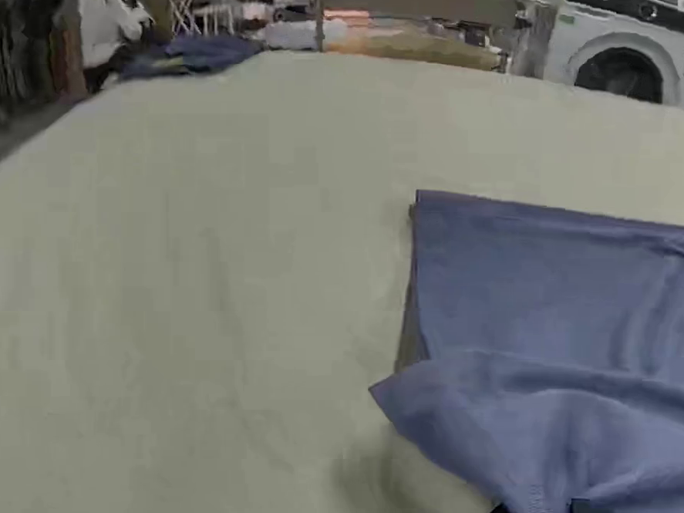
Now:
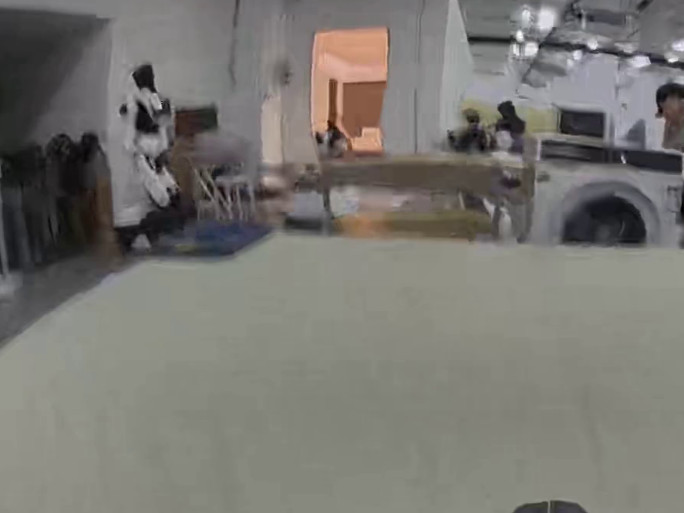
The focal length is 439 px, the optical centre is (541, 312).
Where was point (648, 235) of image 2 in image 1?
[664, 96]
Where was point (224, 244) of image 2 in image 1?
[205, 61]
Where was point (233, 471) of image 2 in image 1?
[236, 314]
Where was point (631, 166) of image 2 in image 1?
[660, 24]
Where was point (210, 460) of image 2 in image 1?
[205, 301]
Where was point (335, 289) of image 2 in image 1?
[343, 105]
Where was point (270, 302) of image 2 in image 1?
[266, 116]
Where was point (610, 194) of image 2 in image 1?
[633, 47]
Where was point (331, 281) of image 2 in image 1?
[336, 97]
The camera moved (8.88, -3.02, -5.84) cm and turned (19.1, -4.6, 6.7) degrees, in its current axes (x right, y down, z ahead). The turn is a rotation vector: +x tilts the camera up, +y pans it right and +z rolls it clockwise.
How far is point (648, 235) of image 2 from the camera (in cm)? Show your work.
In image 1: (664, 96)
Lens distortion: too large to triangulate
Depth ≈ 171.5 cm
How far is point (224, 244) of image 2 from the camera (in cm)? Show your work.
In image 1: (205, 61)
Lens distortion: too large to triangulate
Depth ≈ 80.9 cm
